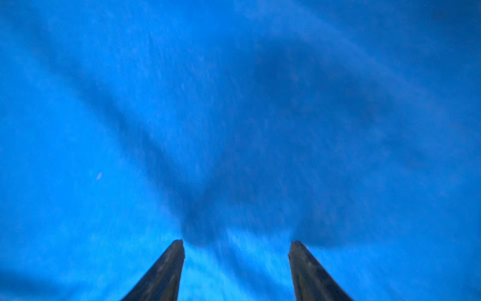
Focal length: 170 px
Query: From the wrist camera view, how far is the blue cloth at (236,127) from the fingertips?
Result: 2.5 in
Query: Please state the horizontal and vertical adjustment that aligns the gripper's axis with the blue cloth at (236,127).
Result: 0.1 in right; 2.3 in up
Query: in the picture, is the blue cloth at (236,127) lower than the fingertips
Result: no
